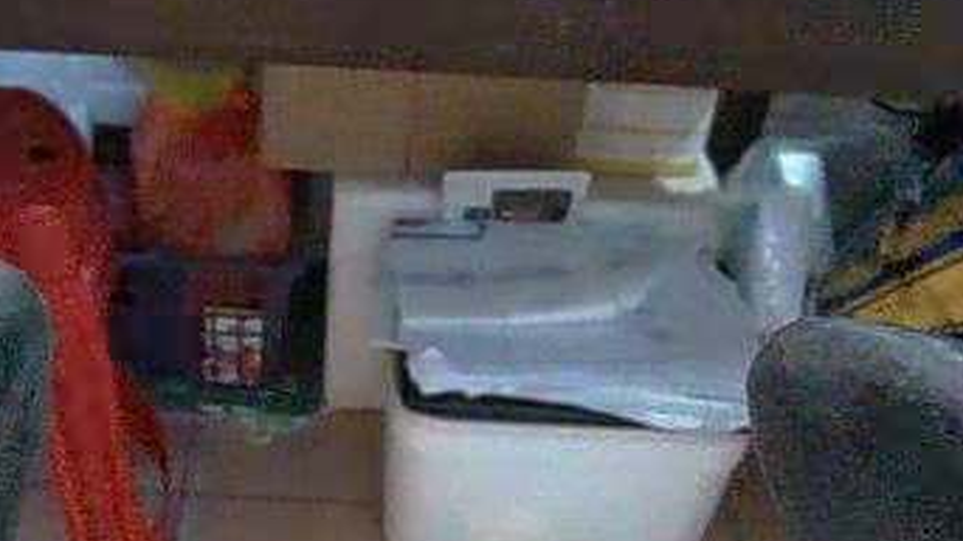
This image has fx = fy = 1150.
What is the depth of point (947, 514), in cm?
7.9
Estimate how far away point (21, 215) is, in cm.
74.5
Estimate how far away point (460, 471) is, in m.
1.026
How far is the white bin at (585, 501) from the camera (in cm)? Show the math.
Actual span ~ 30.5 cm
Edges: (385, 479), (712, 516)
Span in pixels = sqrt((712 - 385)**2 + (516 - 479)**2) = 329 px
Distance = focal length * actual span / span in pixels = 1150 * 30.5 / 329 = 106.6 cm
